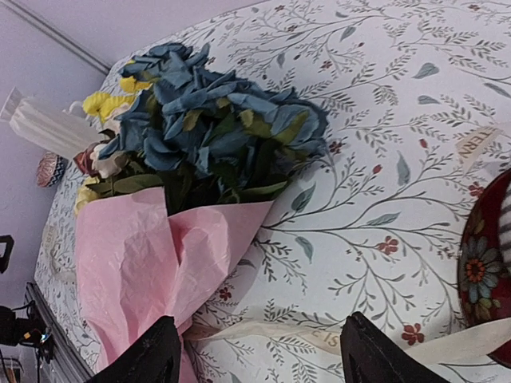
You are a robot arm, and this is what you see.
In the image, should the red patterned dish near 483,277 move up or down to reach the yellow bloom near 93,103? Answer: Up.
Seen in this image, does the red patterned dish near 483,277 lie left or right of the gripper? Answer: Right.
Tell me whether the yellow bloom has to head closer to the camera or farther from the camera to reach the red patterned dish near 483,277. Answer: Closer.
The yellow bloom doesn't move. Which way, right or left, does the red patterned dish near 483,277 need to travel in the image to reach it? Answer: Left.
